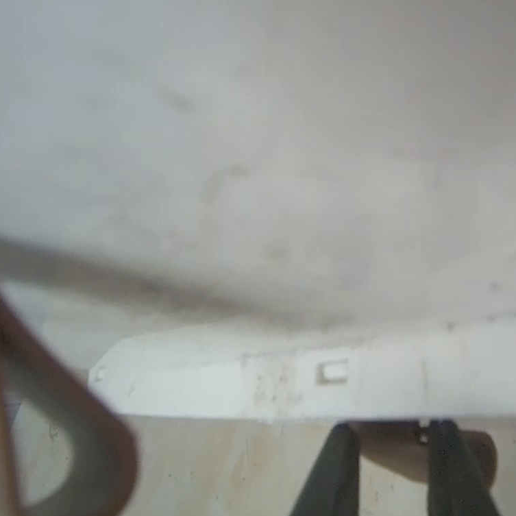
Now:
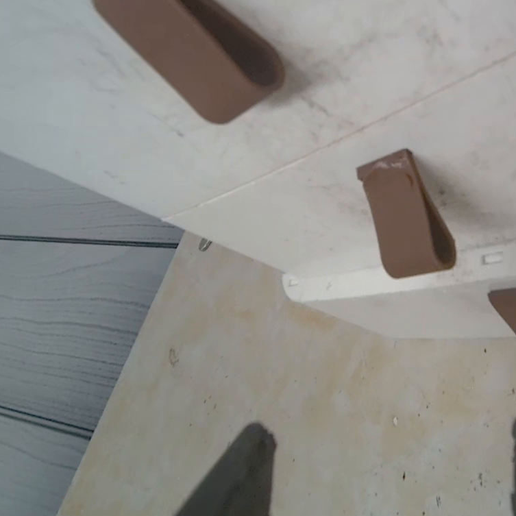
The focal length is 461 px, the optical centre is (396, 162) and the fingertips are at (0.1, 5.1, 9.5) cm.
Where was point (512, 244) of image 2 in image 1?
[364, 348]
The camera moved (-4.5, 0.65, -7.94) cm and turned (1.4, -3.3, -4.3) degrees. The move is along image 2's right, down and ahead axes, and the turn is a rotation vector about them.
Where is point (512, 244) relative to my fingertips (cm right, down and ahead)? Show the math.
Match in image 1: (364, 348)
Lens distortion: small
With the camera's turn undone = (364, 348) rotated by (-1.4, 3.3, 4.3) degrees = (376, 359)
Shift in x = 376 - 512 = -136 px
Pixels from centre = 376 - 396 = -20 px
Depth = (focal length * move right - pixels from centre * move ahead) / shift = (461 * (-4.5) - (-20) * (-7.94)) / (-136) = (-2074.5 - 158.8) / (-136) = -2233.3 / (-136) = 16.4 cm
Right of the camera: about 4.2 cm
Down from the camera: about 2.7 cm
From the fingertips = (right, down, depth) - fingertips = (4.2, 2.7, 16.4) - (0.1, 5.1, 9.5) = (4.1, -2.4, 6.9) cm
Between the fingers? no
